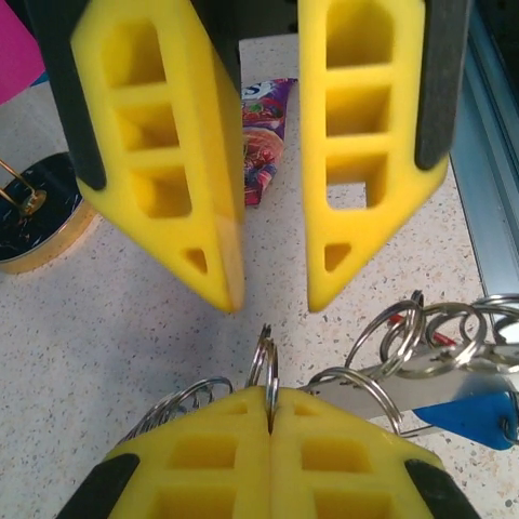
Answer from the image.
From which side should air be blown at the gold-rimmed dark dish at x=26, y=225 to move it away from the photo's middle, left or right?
Right.
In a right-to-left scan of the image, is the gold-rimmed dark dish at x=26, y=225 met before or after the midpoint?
After.
